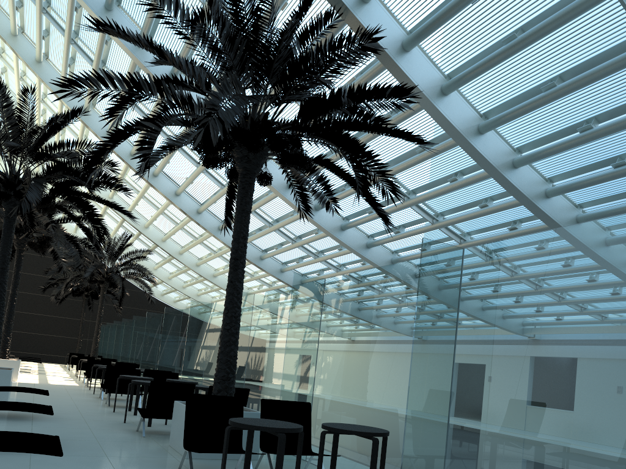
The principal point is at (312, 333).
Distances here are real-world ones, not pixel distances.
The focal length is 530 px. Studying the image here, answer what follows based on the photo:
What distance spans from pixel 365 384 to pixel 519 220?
23.9ft

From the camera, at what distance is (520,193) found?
9723 millimetres

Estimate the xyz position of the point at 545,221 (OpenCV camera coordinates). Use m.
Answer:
(4.46, -2.14, 10.21)

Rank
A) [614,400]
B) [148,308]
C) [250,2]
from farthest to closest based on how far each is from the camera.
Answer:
[148,308] → [250,2] → [614,400]

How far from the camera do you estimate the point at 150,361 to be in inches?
695

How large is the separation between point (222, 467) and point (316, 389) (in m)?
3.03

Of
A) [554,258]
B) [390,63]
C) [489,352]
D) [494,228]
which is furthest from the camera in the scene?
[494,228]

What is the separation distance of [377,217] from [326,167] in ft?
17.2

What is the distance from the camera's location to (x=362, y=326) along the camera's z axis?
22.0 feet

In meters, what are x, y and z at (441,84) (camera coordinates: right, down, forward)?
(2.12, -4.12, 8.82)

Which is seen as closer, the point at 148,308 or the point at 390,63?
the point at 390,63

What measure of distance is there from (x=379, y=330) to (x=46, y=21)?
50.1 ft

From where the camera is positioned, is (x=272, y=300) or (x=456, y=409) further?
(x=272, y=300)

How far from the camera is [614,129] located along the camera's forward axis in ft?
26.0

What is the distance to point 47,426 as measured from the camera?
8228 mm

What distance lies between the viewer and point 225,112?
5.99 meters

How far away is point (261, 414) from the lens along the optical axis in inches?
258

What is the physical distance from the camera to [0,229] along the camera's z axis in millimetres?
15170

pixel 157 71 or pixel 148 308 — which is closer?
pixel 157 71

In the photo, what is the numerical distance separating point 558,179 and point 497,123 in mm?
2013

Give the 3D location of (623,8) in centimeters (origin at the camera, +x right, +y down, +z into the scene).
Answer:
(374, -392, 641)

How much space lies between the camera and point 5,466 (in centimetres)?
537

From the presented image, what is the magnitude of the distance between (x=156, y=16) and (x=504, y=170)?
6147 mm
